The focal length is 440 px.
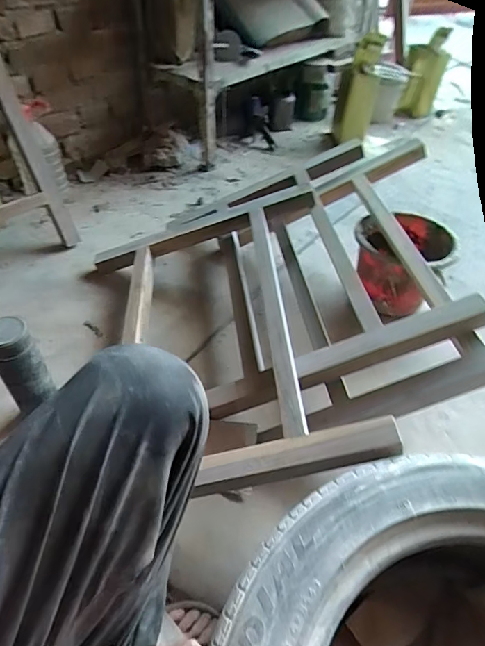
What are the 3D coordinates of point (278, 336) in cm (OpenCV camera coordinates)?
(5.9, 2.2, 71.2)

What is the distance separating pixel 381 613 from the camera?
582 mm

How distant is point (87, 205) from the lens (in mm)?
1354

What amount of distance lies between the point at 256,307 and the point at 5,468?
78.5cm

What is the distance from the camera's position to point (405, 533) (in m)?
0.492

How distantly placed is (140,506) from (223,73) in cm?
147.5

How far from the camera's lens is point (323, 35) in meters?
1.839

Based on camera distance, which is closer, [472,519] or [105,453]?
[105,453]

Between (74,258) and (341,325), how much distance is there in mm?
708

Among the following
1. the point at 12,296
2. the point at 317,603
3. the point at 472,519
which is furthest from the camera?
the point at 12,296

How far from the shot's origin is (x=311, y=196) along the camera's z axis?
0.990m

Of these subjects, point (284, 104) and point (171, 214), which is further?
point (284, 104)

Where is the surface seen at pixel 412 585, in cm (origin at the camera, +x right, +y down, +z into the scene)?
(23.1, 35.8, 59.7)

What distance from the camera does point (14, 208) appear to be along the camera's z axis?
1052 millimetres

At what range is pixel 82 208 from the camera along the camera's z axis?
1332 mm

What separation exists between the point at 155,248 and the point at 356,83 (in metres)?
1.119

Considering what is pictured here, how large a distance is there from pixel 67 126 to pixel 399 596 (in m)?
1.485

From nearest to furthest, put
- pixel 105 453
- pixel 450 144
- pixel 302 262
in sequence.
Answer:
pixel 105 453
pixel 302 262
pixel 450 144

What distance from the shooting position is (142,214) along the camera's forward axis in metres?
1.317

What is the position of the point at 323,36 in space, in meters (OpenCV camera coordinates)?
(0.340, -1.205, 1.845)

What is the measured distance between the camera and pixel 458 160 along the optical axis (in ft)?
5.626

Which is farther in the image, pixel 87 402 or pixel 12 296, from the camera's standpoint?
pixel 12 296

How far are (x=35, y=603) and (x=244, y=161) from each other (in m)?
1.566
